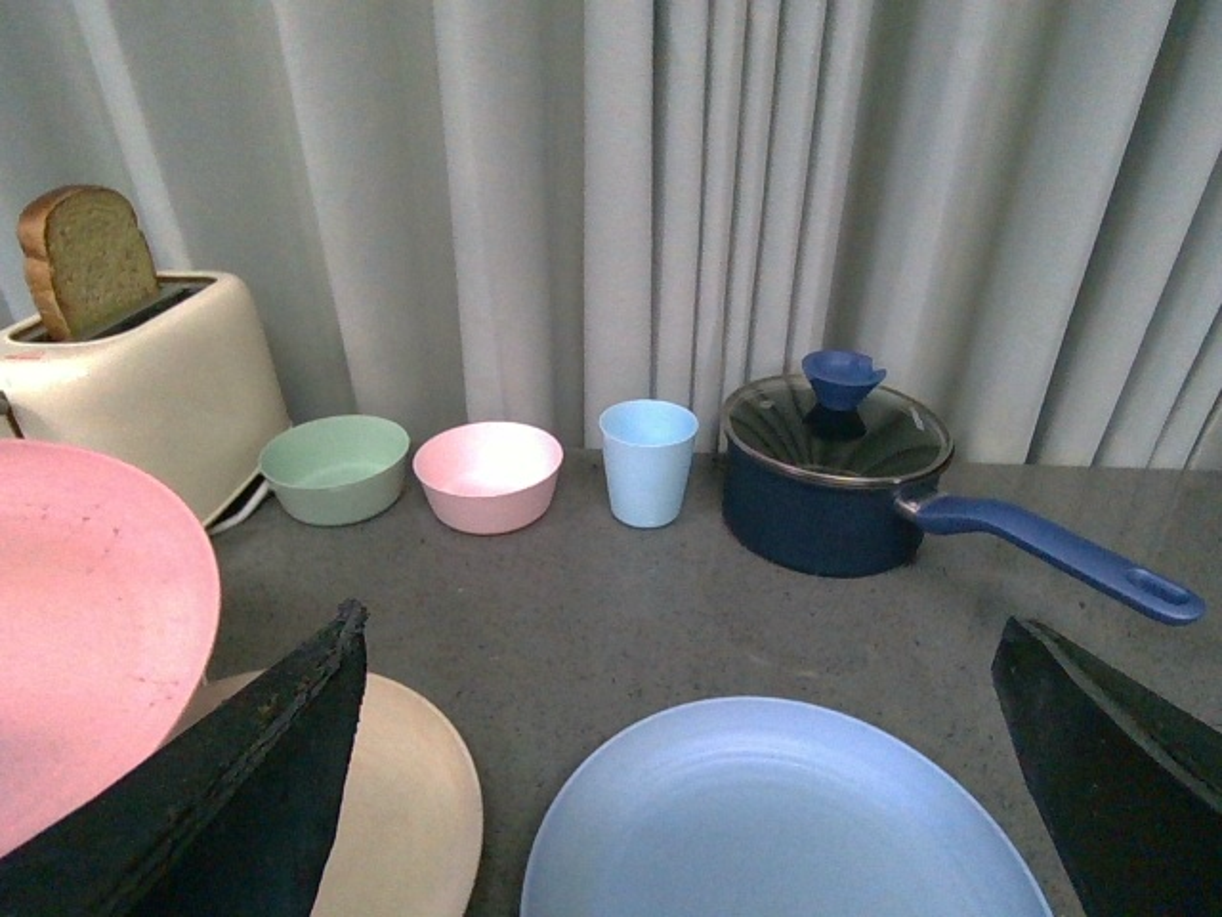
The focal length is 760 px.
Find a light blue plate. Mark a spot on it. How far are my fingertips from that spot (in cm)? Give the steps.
Where the fingertips would meet: pixel (671, 638), depth: about 10.0 cm
Light blue plate: pixel (753, 807), depth: about 38.3 cm
Ahead = object depth - fingertip depth = 38.3 - 10.0 = 28.3 cm
Right of the fingertips: about 6.4 cm
Down from the fingertips: about 14.9 cm
Total distance = sqrt(ahead^2 + right^2 + down^2) = sqrt(28.3^2 + 6.4^2 + 14.9^2) = 32.6 cm
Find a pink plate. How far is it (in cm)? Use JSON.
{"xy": [107, 562], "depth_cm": 33.3}
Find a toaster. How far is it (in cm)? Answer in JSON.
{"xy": [172, 392], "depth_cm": 53.2}
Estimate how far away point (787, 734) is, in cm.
40.8
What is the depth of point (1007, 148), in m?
0.58
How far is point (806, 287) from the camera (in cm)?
61.8
